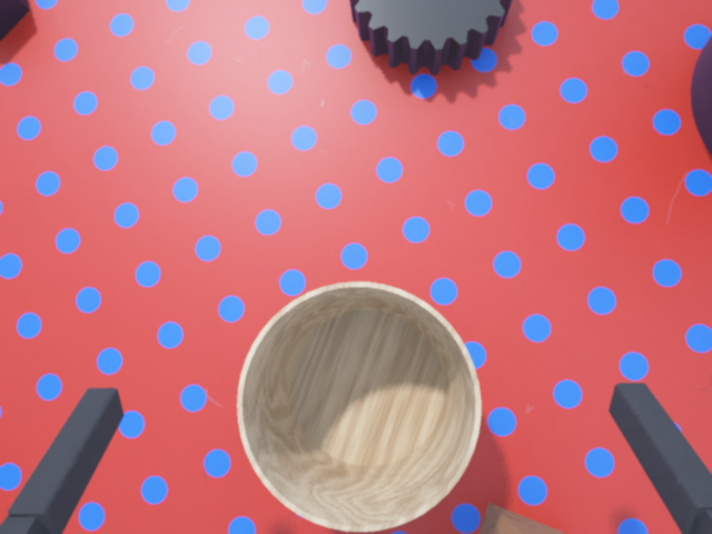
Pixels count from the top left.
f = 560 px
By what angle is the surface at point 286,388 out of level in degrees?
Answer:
81°.
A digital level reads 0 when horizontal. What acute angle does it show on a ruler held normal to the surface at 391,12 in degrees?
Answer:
90°.
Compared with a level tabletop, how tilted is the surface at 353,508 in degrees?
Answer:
88°.
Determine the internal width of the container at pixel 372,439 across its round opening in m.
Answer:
0.050 m.
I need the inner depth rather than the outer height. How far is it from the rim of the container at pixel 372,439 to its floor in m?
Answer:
0.040 m.
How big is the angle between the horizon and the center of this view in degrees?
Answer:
82°.
